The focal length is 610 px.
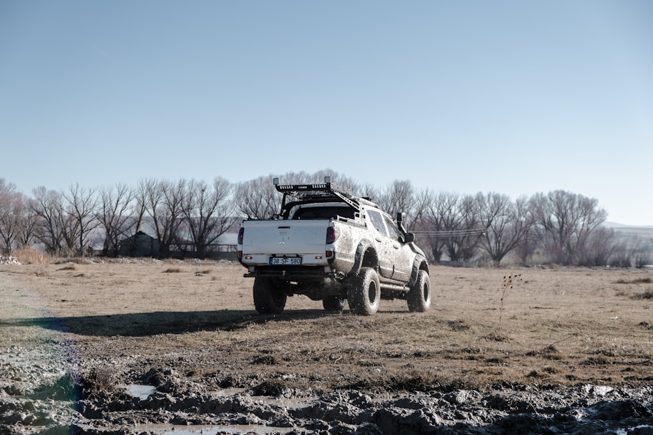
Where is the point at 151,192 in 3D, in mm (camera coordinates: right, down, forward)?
(-22617, -3285, 78750)

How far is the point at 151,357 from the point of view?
7.55 m

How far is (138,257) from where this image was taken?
215 feet

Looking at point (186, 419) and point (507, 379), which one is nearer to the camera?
point (186, 419)

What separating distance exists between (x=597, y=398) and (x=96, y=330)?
24.9ft

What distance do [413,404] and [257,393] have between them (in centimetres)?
148

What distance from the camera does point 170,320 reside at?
11453mm

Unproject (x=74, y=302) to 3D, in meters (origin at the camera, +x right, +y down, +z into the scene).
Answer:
(-5.90, 1.99, 14.30)

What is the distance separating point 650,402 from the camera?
507cm

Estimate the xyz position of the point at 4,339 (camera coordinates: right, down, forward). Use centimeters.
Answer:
(-461, 175, 875)

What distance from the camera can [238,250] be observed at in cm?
1097

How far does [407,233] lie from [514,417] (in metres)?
9.36

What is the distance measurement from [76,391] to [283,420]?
207 centimetres

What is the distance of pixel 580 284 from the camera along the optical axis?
2930 centimetres

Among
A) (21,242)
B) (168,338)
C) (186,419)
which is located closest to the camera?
(186,419)

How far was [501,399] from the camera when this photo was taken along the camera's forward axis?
16.3 feet

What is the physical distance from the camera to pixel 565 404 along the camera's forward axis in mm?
5090

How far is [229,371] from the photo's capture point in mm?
6598

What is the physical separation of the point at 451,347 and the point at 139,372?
4052mm

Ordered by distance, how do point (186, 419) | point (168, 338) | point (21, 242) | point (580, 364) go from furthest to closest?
point (21, 242), point (168, 338), point (580, 364), point (186, 419)

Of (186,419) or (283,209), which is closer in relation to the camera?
(186,419)

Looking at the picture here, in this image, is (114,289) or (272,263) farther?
(114,289)

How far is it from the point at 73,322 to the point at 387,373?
22.2ft
